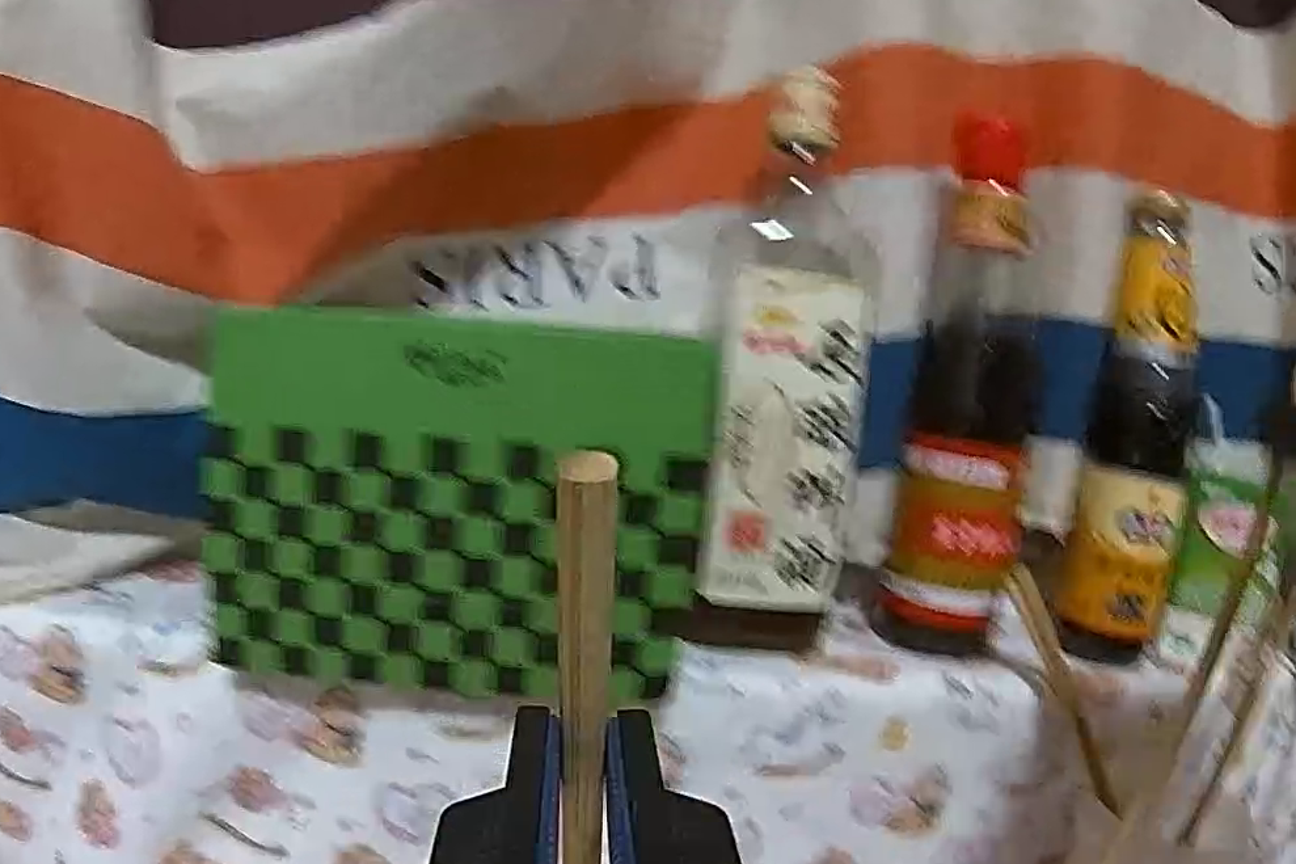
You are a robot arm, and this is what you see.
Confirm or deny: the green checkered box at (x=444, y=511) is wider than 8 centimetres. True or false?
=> true
